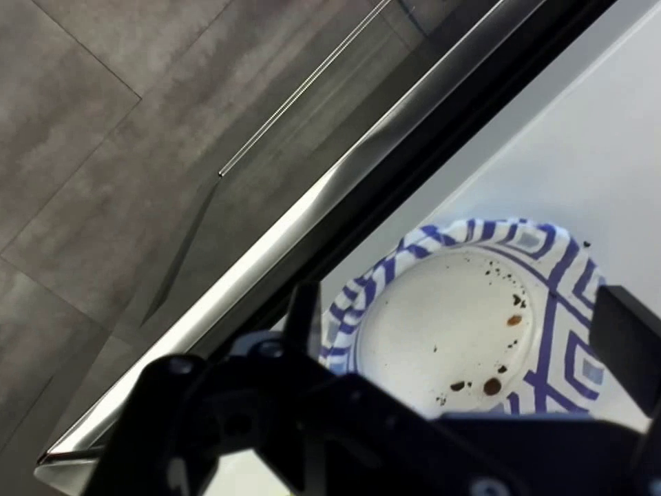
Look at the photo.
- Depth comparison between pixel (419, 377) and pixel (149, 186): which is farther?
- Pixel (149, 186)
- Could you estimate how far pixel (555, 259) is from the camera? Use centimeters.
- 22.7 centimeters
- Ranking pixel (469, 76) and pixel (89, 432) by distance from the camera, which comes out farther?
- Pixel (89, 432)
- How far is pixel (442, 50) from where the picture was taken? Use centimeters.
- 28.2 centimeters
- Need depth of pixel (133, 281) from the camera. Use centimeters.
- 115.0 centimeters
